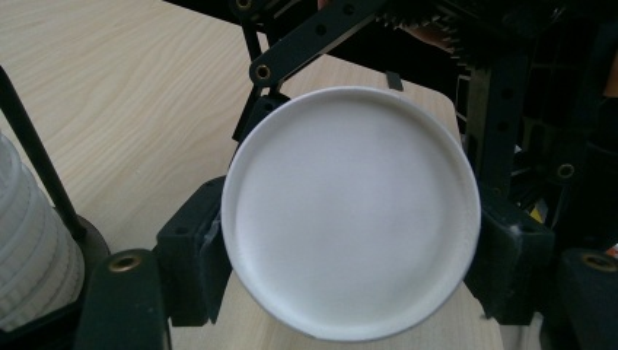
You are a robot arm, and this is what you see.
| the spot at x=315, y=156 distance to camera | 2.7 inches |
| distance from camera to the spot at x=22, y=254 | 4.6 inches |
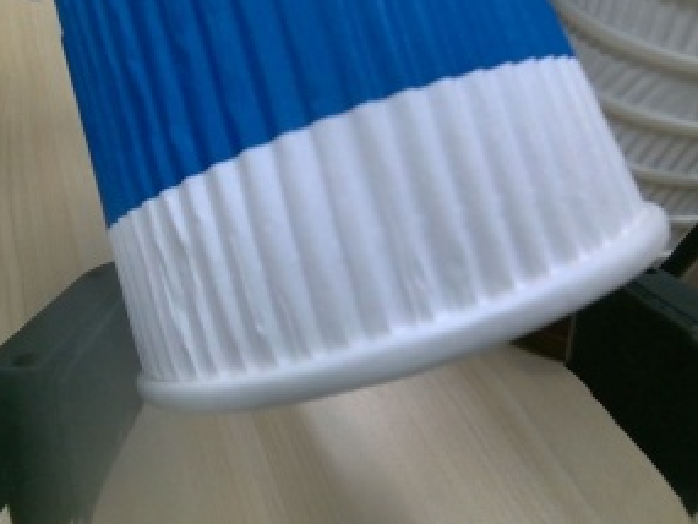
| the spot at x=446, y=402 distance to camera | 7.0 inches |
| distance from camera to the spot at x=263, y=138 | 2.6 inches |
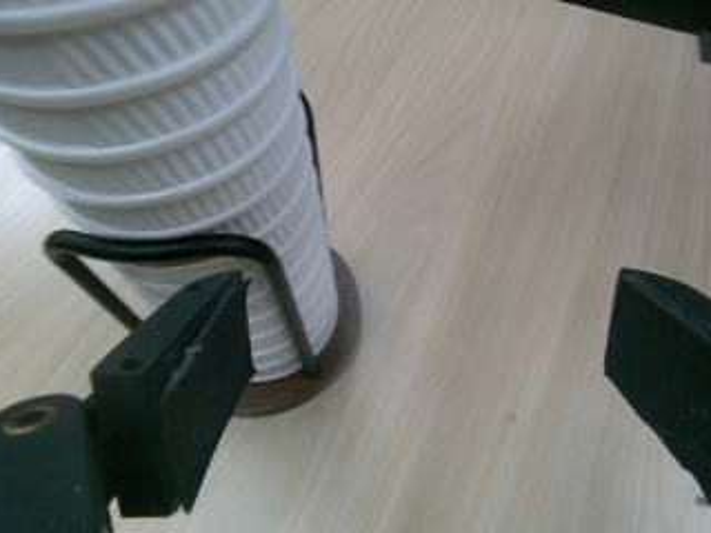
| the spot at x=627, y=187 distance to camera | 12.3 inches |
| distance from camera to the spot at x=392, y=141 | 13.4 inches |
